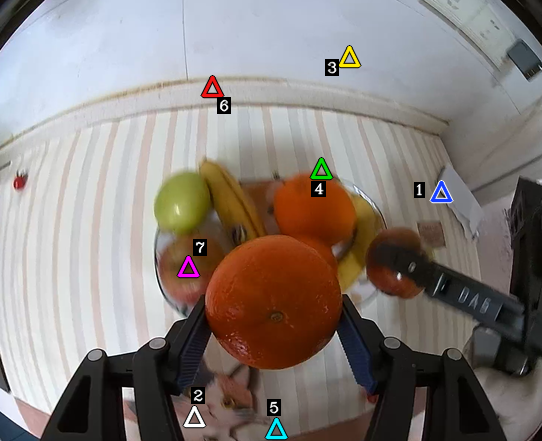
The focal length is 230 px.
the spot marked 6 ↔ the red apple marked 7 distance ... 26 cm.
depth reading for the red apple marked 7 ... 19 cm.
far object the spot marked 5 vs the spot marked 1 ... The spot marked 1.
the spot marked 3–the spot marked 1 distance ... 31 cm.
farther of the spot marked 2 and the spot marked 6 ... The spot marked 6.
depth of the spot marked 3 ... 26 cm.
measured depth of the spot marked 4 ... 33 cm.
